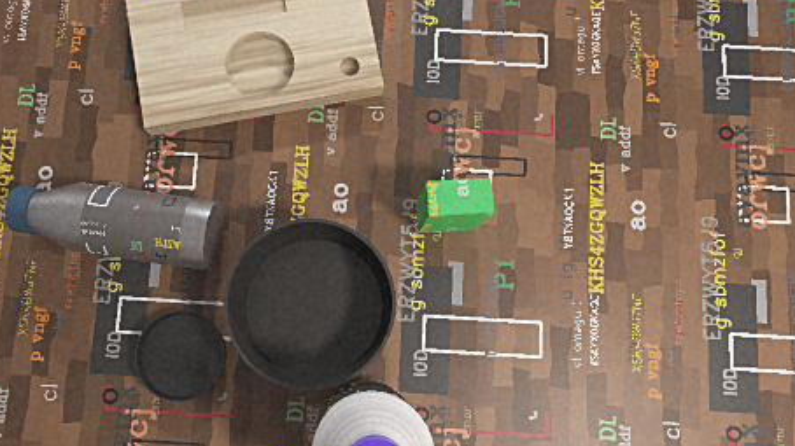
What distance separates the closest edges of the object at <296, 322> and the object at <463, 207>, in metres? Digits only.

0.036

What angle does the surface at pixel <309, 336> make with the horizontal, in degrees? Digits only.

0

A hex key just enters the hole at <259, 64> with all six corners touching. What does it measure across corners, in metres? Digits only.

0.048

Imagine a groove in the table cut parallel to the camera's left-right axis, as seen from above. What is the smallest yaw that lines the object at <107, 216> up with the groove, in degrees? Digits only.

7

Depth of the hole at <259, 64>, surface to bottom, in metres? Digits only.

0.011

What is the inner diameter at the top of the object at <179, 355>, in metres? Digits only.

0.056

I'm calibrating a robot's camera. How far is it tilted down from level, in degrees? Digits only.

78

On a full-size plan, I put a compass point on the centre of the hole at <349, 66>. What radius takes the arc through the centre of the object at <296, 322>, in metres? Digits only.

0.166

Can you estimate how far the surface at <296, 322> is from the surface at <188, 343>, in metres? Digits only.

0.074

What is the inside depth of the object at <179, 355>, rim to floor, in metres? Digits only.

0.008

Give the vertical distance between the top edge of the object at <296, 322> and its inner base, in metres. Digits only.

0.040

